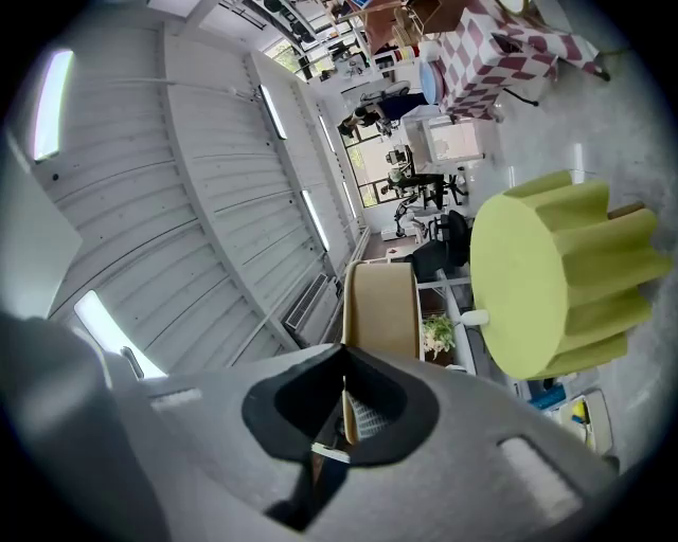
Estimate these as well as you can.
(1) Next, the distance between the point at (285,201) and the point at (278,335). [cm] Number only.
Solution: 239.7
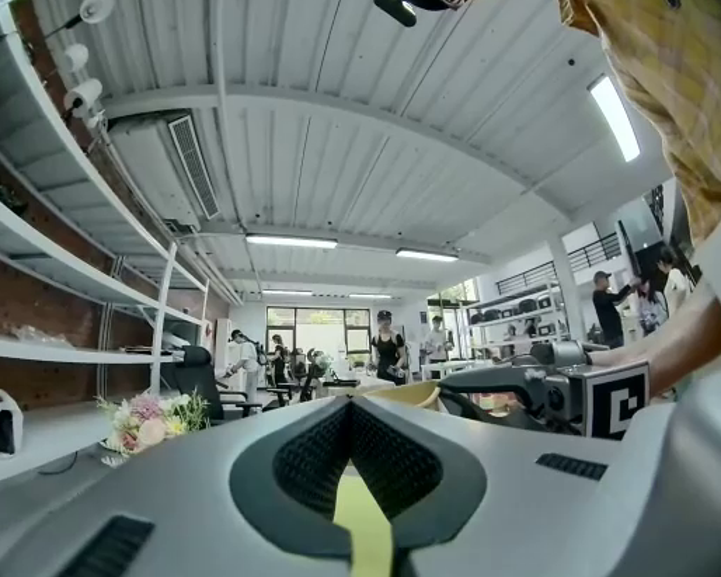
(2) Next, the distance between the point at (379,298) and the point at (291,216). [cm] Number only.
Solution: 348.2
